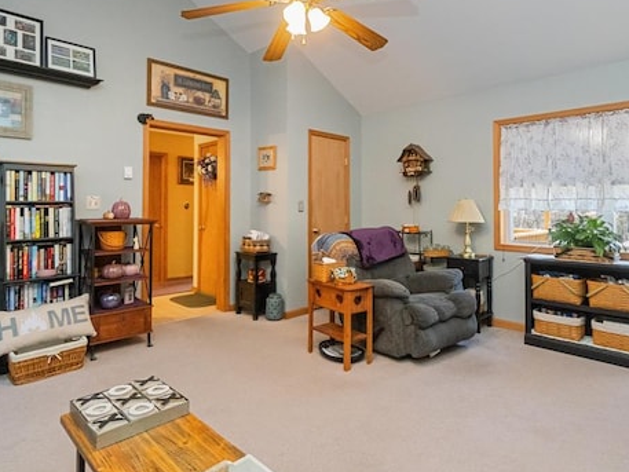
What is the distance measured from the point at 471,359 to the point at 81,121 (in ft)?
13.0

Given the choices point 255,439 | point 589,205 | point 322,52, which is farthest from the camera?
point 322,52

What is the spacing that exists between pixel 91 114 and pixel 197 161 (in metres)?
1.78

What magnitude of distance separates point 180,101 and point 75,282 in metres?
2.11

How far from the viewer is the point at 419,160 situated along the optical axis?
14.8 ft

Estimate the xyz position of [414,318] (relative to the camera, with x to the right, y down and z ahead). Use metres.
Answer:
(0.77, 0.63, 3.01)

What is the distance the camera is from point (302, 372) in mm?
2949

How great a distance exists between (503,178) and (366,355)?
2.33 metres

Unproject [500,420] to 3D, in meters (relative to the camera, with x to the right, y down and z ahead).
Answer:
(1.07, 1.06, 2.27)

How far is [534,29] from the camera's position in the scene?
3.23 metres

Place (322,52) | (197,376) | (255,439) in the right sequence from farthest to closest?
(322,52) → (197,376) → (255,439)

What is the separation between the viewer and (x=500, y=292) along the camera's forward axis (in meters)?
4.05

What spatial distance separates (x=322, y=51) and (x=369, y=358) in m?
3.35

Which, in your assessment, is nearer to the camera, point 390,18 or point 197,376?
point 197,376

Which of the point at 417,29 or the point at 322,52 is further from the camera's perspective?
the point at 322,52

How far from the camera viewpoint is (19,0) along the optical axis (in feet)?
10.5

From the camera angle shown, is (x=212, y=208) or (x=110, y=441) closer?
(x=110, y=441)

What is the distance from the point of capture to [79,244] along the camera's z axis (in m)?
3.44

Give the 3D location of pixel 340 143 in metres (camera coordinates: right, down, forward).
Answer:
(0.34, -1.20, 5.09)

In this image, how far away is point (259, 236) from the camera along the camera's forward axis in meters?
4.53

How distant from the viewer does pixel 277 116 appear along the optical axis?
4548 millimetres

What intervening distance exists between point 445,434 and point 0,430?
95.1 inches

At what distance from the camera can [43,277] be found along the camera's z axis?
315 centimetres
